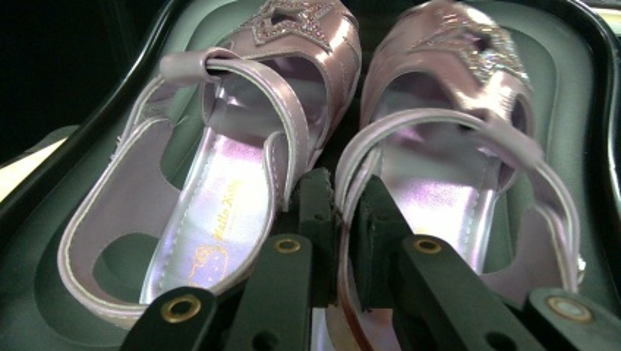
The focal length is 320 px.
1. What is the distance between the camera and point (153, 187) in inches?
4.5 inches
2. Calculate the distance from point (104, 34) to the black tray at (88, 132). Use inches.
53.5 inches
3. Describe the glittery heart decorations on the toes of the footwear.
They're stars, not hearts.
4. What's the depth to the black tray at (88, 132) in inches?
6.8 inches
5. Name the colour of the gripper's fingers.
Black
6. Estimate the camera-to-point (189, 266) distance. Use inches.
4.5 inches
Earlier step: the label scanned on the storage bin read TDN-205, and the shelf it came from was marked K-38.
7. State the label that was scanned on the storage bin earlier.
The storage bin's label read TDN-205.
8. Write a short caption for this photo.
Gripper over shiny children's sandals
